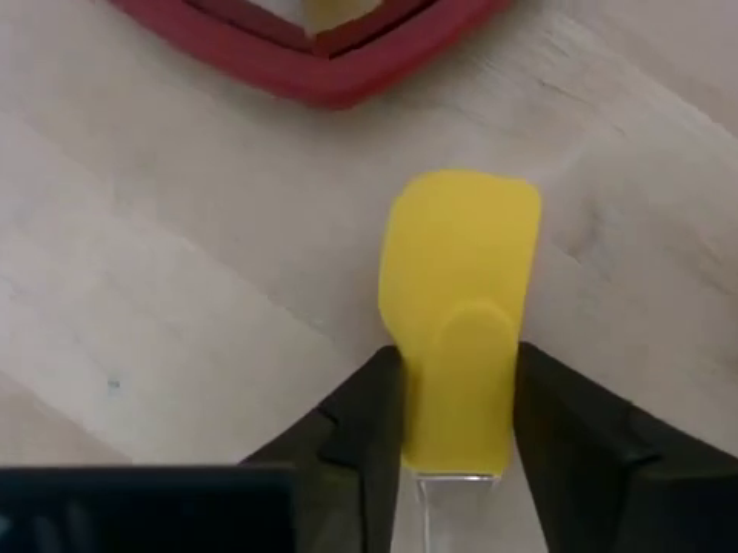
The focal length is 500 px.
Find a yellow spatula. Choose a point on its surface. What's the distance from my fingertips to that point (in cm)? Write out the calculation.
Where the fingertips would meet: pixel (454, 365), depth ≈ 10.9 cm
Yellow spatula: pixel (462, 229), depth ≈ 9.3 cm
Forward = object depth − fingertip depth = 9.3 − 10.9 = -1.6 cm
Right of the fingertips ≈ 0.0 cm
Down from the fingertips ≈ -2.8 cm
Straight-line distance = √(forward² + right² + down²) = √((-1.6)² + 0.0² + (-2.8)²) = 3.2 cm
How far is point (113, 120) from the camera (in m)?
0.11
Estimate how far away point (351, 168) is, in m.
0.11
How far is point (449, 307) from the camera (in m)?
0.09
